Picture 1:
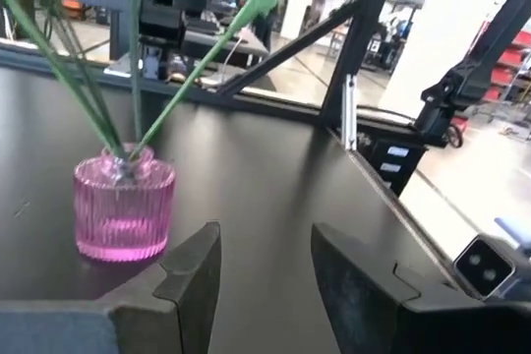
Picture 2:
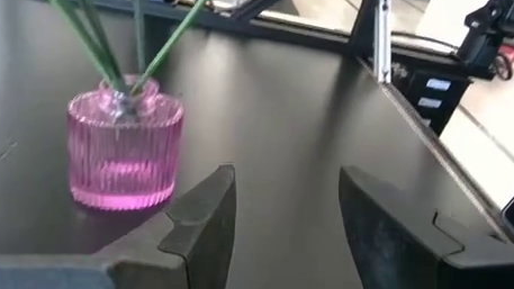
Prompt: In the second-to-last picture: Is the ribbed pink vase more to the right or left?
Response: left

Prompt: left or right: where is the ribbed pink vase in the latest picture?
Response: left

